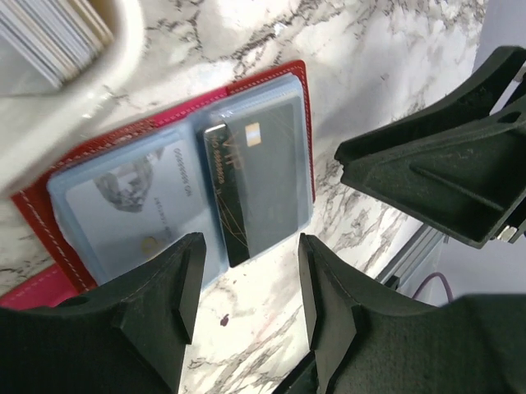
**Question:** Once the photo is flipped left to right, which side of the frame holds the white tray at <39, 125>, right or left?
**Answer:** right

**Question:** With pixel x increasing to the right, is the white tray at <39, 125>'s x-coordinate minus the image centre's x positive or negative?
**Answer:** negative

